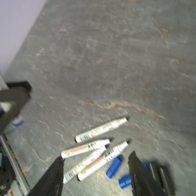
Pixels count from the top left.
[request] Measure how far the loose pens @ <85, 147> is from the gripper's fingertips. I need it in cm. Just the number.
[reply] 17.1
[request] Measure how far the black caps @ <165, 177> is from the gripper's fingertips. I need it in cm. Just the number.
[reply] 14.9
